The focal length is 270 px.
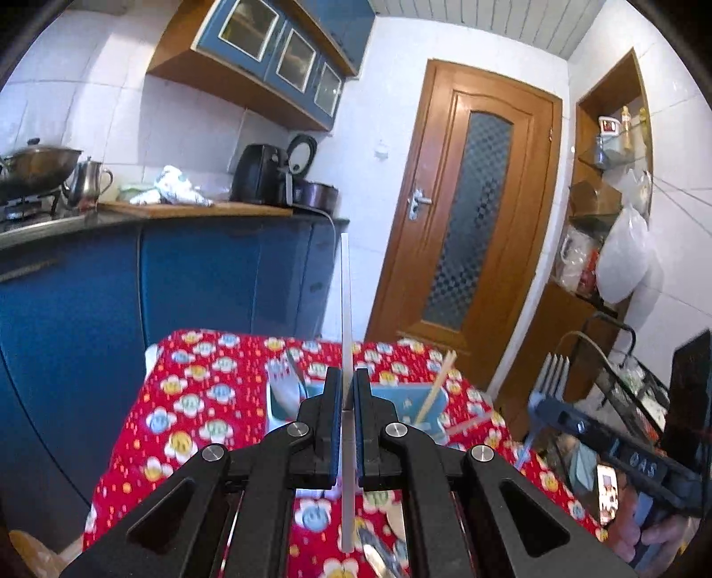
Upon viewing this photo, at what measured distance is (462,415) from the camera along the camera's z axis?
40.1 centimetres

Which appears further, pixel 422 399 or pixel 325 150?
pixel 325 150

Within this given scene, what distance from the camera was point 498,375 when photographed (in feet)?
4.826

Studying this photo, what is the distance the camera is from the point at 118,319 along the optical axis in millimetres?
441

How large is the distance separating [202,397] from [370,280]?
1.372 meters

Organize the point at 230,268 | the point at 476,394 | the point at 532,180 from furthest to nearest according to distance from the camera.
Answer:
the point at 532,180 > the point at 230,268 > the point at 476,394

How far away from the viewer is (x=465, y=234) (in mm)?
1376

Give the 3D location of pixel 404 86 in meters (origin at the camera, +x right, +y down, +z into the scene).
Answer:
(0.325, -1.301, 1.227)

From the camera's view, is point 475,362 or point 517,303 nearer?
point 517,303

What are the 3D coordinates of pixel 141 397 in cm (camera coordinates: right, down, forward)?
(-27.6, 12.3, 27.1)

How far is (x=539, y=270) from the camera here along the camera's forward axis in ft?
4.172

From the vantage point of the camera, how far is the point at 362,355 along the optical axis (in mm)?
535

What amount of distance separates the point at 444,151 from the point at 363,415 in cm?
156.0

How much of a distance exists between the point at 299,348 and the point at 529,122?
1.683 meters

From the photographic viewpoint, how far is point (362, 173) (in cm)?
146.8

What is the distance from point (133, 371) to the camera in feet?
1.661

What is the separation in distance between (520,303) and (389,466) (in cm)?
161.3

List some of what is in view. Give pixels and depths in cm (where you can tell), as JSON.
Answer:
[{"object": "red flowered table", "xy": [196, 400], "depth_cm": 31.0}, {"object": "wire rack", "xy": [623, 383]}, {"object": "thin white chopstick", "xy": [346, 289]}]
